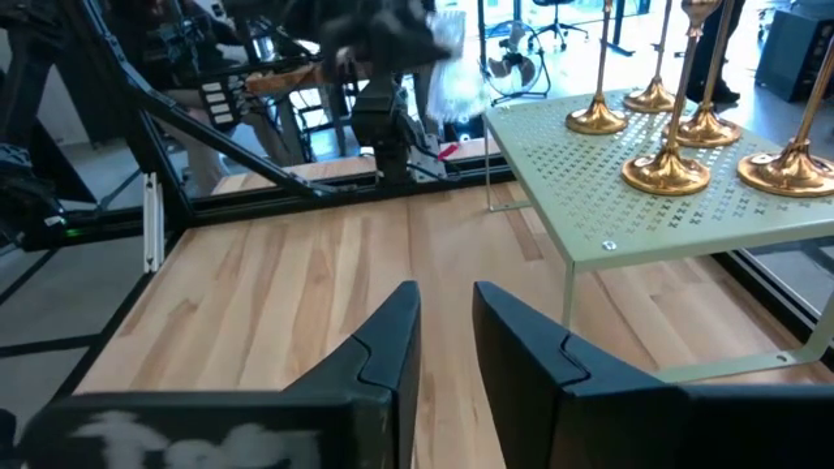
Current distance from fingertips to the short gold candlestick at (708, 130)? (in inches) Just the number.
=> 16.0
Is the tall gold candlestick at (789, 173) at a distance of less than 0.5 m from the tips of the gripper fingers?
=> yes
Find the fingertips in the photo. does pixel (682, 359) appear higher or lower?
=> lower
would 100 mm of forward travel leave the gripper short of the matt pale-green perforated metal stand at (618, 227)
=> yes
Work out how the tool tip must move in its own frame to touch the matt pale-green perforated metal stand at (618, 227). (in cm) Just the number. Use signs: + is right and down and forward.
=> (14.1, 5.1, 20.0)
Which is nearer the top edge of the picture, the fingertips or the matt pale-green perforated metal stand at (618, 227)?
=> the matt pale-green perforated metal stand at (618, 227)
